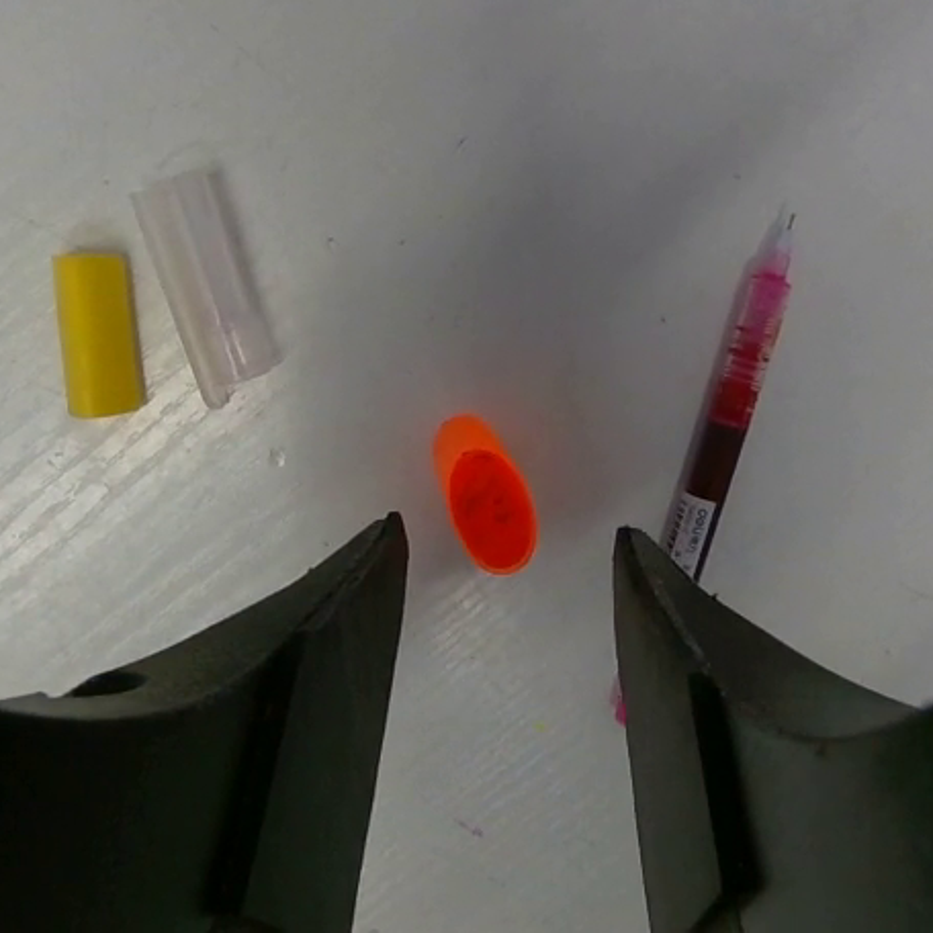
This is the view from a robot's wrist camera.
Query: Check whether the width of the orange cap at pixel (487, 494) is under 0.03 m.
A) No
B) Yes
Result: B)
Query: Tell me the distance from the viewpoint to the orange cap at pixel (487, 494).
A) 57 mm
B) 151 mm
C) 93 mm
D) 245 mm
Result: B)
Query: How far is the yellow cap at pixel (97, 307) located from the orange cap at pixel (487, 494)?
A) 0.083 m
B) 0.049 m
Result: A)
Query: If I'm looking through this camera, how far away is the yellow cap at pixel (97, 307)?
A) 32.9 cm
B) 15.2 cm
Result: B)
